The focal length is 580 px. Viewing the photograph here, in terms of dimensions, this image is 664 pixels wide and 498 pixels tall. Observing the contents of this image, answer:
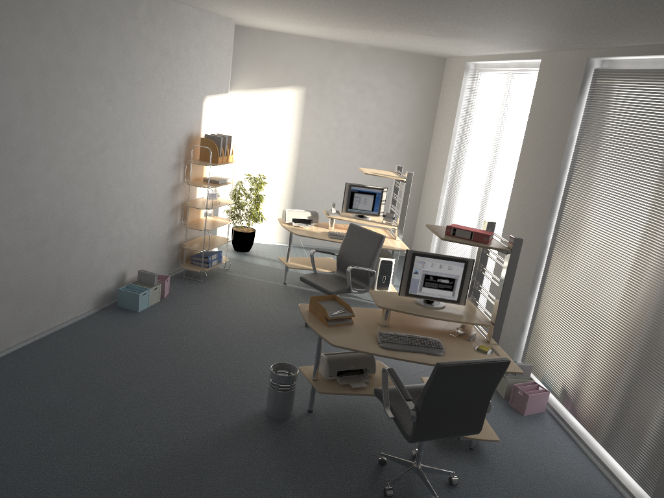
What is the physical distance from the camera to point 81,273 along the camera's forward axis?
17.4 ft

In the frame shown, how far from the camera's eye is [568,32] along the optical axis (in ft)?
13.1

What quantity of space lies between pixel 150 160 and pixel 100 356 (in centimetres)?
215

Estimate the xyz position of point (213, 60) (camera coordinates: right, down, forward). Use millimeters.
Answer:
(-1379, -2195, 6700)

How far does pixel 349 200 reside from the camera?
6988mm

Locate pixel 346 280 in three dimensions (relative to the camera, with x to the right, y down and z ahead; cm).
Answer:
(15, 33, 599)

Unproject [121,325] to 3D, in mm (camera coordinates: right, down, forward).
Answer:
(-1970, 719, 5383)

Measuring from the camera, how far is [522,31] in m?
4.29

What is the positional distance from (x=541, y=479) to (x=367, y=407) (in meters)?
1.36

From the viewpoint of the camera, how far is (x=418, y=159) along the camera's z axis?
8.62 metres

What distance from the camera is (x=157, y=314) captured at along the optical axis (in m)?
5.72

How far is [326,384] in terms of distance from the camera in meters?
4.30

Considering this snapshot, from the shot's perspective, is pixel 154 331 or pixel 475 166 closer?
pixel 154 331

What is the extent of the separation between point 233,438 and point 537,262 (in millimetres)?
3182

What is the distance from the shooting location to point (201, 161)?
21.6 ft

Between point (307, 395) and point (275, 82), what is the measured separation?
16.0 ft

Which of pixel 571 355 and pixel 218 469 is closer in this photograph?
pixel 218 469

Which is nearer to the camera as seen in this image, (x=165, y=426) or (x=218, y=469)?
(x=218, y=469)

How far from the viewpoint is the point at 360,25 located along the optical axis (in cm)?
549

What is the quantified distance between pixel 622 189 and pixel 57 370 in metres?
4.59

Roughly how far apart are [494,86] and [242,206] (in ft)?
11.8

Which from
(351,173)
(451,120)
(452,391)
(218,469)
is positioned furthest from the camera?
(351,173)

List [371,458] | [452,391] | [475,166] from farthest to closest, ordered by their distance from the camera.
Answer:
[475,166] > [371,458] > [452,391]
